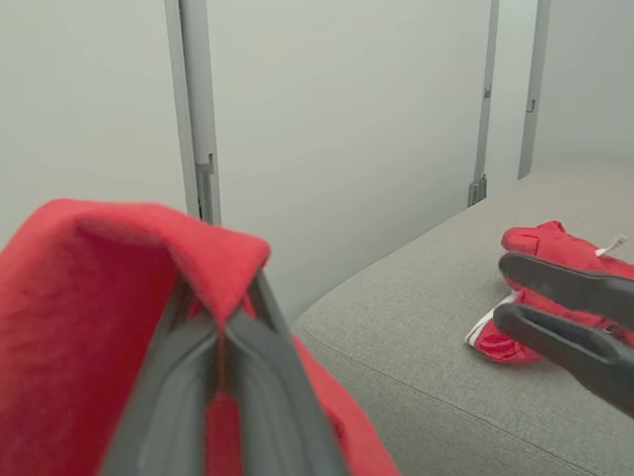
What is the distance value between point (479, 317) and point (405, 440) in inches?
6.41

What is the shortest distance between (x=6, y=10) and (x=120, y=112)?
185mm

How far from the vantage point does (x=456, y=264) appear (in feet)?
2.32

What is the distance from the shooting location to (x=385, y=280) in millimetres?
688

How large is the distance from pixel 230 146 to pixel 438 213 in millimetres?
860

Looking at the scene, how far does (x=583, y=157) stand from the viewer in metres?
1.37

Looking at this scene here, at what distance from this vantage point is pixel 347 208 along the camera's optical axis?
1.13 meters

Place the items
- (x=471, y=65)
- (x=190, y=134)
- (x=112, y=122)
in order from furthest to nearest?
1. (x=471, y=65)
2. (x=190, y=134)
3. (x=112, y=122)

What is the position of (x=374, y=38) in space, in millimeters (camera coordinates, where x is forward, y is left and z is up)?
(1051, -120, 420)

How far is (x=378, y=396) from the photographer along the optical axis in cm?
53.3

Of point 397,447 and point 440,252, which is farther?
point 440,252

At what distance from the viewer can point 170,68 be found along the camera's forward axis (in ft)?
2.25

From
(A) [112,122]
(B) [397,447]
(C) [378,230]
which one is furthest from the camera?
(C) [378,230]

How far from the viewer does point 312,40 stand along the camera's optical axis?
906mm

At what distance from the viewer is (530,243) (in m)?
0.57

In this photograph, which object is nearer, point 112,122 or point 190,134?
point 112,122

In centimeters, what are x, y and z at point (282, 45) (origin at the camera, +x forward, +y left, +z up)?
(84.6, 5.9, 33.5)

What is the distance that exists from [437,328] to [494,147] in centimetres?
117.0

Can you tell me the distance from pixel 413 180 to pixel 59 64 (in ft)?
3.18

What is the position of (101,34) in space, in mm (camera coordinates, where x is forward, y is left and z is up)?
(588, 274, 263)

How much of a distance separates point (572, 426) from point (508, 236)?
0.22 metres

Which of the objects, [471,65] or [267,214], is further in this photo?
[471,65]

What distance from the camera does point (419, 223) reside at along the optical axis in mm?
1425
